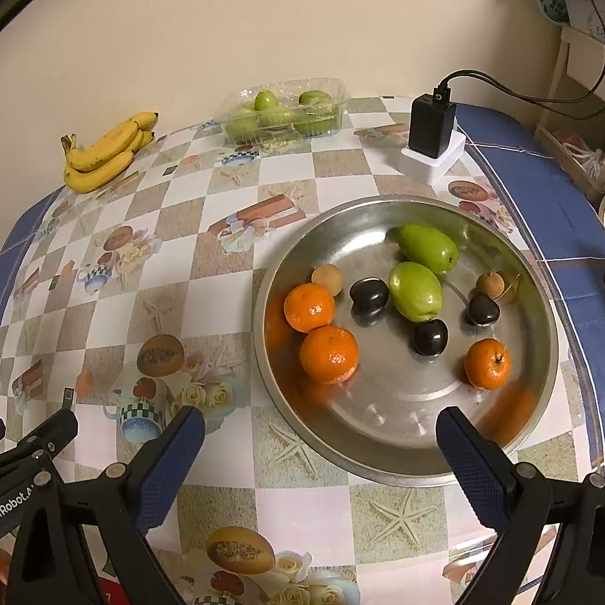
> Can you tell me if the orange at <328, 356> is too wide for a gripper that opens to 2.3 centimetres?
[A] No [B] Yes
[B]
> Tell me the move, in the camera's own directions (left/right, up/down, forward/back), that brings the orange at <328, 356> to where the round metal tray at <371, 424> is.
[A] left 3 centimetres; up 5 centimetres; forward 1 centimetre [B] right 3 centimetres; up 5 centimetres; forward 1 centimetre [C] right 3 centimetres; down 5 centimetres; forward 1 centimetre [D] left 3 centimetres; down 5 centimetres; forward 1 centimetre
[C]
